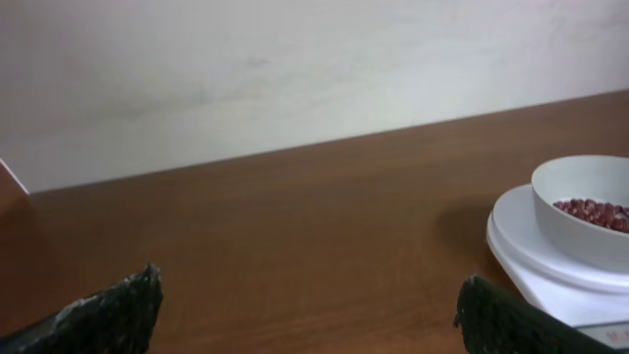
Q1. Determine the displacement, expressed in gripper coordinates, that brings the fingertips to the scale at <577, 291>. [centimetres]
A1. Right 21.0 centimetres, down 12.1 centimetres and forward 11.7 centimetres

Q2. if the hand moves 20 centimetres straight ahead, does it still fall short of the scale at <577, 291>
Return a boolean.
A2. False

